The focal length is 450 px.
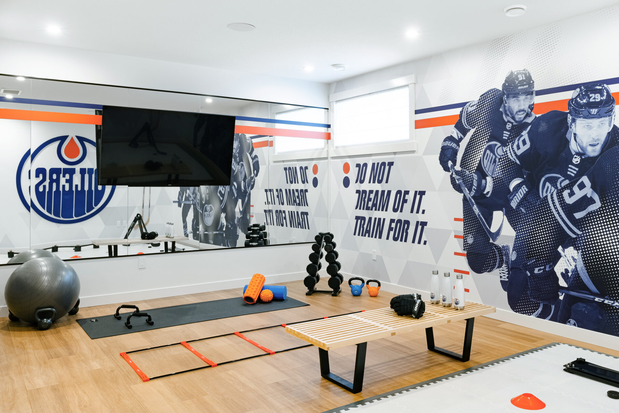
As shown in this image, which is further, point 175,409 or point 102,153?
point 102,153

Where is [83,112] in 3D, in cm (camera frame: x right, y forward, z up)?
(-250, 495, 105)

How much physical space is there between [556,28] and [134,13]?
3817mm

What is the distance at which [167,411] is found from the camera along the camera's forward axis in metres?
2.62

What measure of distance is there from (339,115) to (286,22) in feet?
8.72

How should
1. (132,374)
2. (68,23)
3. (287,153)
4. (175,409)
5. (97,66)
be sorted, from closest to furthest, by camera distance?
(175,409)
(132,374)
(68,23)
(97,66)
(287,153)

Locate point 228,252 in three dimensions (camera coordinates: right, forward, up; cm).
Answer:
(-109, 596, -61)

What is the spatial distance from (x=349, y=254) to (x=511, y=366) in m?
3.37

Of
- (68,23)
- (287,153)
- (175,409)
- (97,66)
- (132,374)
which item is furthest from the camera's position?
(287,153)

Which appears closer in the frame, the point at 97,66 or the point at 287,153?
the point at 97,66

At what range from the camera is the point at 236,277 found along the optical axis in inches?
237

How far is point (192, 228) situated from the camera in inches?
221

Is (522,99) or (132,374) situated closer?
(132,374)

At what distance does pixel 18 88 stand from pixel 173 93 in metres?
1.60

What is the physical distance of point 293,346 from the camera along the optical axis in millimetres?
3799

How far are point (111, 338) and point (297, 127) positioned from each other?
151 inches

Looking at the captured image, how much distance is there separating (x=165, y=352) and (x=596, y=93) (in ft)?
13.9

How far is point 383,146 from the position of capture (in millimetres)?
5852

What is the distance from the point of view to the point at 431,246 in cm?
523

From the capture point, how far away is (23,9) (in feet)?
12.5

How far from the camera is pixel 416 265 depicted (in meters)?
5.43

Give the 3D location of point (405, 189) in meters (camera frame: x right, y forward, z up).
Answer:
(1.21, 5.60, 0.22)

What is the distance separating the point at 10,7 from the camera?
3768 mm
